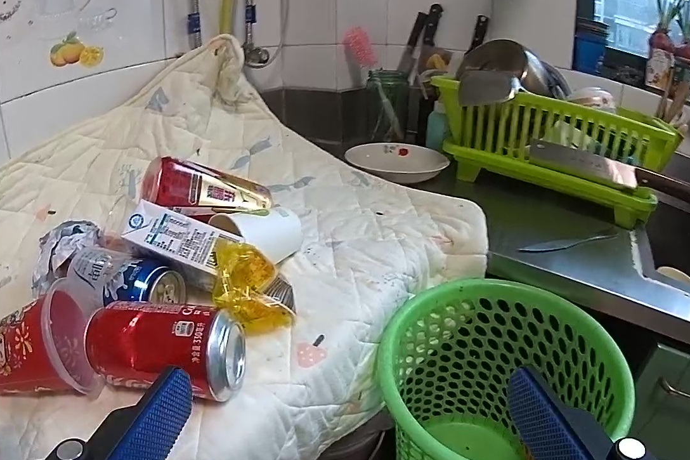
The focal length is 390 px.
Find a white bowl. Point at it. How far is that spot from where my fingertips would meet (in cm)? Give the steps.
Where the fingertips would meet: at (348, 366), depth ≈ 12.9 cm
White bowl: at (390, 160), depth ≈ 72.3 cm
Forward = object depth − fingertip depth = 72.3 − 12.9 = 59.4 cm
Right of the fingertips ≈ 8.5 cm
Down from the fingertips ≈ -22.3 cm
Total distance = √(forward² + right² + down²) = √(59.4² + 8.5² + (-22.3)²) = 64.0 cm
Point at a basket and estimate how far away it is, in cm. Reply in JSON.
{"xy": [450, 349], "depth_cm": 48.6}
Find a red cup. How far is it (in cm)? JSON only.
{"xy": [35, 349], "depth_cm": 20.6}
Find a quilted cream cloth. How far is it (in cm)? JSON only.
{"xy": [380, 243], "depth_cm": 44.8}
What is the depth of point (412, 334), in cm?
42.9
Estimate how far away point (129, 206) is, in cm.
51.1
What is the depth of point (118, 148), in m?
0.531
